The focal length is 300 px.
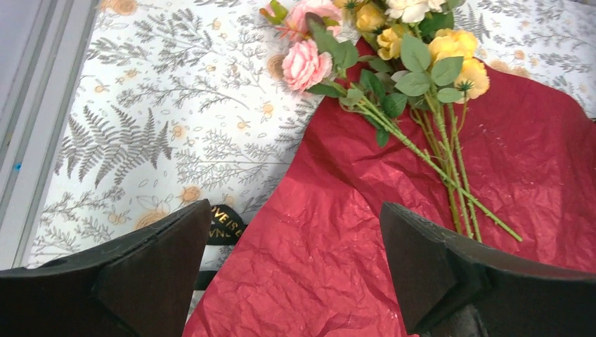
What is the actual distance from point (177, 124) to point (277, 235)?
0.607ft

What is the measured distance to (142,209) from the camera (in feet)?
1.125

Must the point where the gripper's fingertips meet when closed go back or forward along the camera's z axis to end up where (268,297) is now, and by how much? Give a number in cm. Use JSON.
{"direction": "forward", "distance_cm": 18.1}

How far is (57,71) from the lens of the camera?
376mm

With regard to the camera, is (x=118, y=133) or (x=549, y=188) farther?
(x=549, y=188)

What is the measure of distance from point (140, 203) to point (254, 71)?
0.220 metres

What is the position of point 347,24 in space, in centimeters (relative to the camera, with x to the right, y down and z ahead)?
(7.2, -22.2, 45.2)

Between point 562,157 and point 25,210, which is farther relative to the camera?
point 562,157

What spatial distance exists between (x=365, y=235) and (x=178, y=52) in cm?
33.9

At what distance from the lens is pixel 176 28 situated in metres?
0.404

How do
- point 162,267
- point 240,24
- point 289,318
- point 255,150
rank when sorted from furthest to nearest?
point 240,24 → point 255,150 → point 289,318 → point 162,267

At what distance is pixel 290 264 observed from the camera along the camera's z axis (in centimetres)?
34.1

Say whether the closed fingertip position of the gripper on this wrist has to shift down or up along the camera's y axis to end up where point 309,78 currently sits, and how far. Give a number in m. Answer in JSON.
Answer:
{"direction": "up", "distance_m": 0.135}

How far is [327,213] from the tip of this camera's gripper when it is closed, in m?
0.210

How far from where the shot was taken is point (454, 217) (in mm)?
405

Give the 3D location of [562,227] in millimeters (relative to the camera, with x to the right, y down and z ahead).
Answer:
(376, 80, 427)

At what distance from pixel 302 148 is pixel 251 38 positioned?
0.185m

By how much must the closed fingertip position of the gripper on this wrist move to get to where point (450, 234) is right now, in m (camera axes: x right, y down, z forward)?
(0.052, 0.002, -0.050)

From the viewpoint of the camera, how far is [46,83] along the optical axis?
373mm

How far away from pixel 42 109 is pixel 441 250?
0.463m

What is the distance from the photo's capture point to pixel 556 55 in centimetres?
51.9

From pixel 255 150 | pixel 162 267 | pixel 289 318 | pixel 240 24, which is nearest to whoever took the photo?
pixel 162 267

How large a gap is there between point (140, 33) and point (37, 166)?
8.10 inches

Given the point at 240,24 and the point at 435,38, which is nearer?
the point at 435,38

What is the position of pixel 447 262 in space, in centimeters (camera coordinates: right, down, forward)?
(4.1, 2.5, 8.3)

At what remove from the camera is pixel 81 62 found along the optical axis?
373 mm

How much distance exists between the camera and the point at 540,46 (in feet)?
1.699
